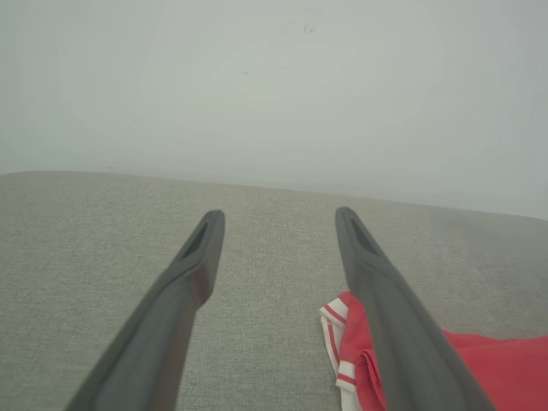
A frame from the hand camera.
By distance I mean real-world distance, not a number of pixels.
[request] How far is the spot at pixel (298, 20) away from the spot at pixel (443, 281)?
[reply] 48.5 cm
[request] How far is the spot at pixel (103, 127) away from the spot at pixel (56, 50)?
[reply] 15.1 cm
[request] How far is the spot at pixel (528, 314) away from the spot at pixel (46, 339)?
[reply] 45.6 cm
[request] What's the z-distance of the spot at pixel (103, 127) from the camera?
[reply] 58.4 cm
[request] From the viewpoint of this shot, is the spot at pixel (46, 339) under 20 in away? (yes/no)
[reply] yes
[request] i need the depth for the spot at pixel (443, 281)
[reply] 31.6 cm
